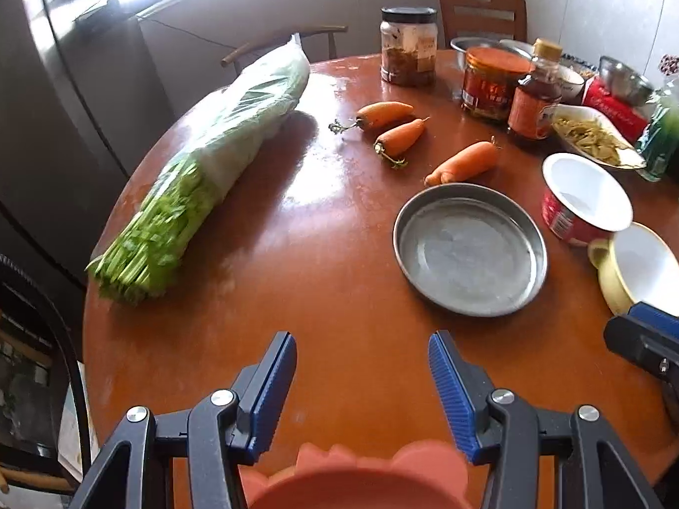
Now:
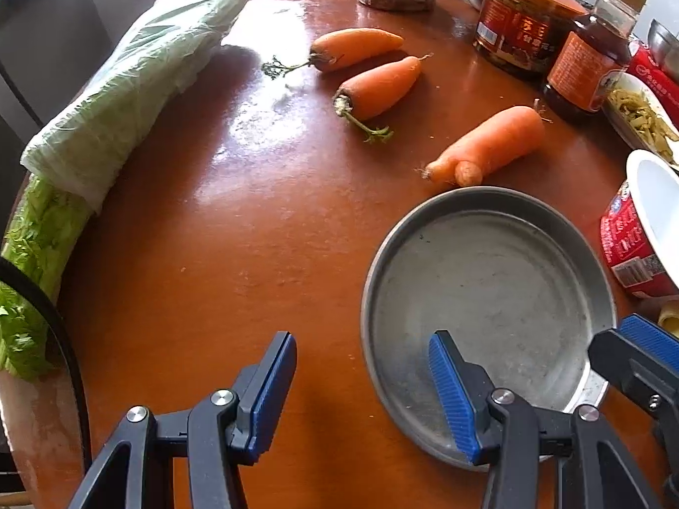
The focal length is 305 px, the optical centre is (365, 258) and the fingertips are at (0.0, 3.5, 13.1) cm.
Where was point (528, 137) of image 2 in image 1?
[485, 158]
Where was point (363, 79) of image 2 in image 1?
[390, 133]
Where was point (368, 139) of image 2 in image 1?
[393, 167]
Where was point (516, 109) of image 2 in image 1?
[479, 143]
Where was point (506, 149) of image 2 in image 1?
[470, 165]
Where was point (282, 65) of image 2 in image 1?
[340, 126]
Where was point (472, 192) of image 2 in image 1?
[445, 186]
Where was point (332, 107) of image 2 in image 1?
[372, 150]
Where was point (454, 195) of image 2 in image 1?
[438, 188]
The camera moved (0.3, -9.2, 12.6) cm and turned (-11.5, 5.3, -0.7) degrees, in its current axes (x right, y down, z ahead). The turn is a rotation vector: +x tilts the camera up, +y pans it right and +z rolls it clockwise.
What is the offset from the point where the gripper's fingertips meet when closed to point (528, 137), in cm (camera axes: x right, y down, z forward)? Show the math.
Same point in image 1: (485, 158)
Lens distortion: too large to triangulate
Depth ≈ 16.3 cm
Right of the camera ≈ 10.4 cm
Down from the camera ≈ -7.7 cm
From the fingertips = (right, down, depth) − fingertips = (10.4, -7.7, 16.3) − (0.0, 3.5, 13.1) = (10.4, -11.2, 3.2) cm
Between the fingers? no
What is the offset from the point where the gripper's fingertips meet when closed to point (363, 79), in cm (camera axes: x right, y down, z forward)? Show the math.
Same point in image 1: (390, 133)
Lens distortion: too large to triangulate
Depth ≈ 16.5 cm
Right of the camera ≈ -0.1 cm
Down from the camera ≈ -11.1 cm
From the fingertips = (right, down, depth) − fingertips = (-0.1, -11.1, 16.5) − (0.0, 3.5, 13.1) = (-0.1, -14.6, 3.4) cm
Between the fingers? no
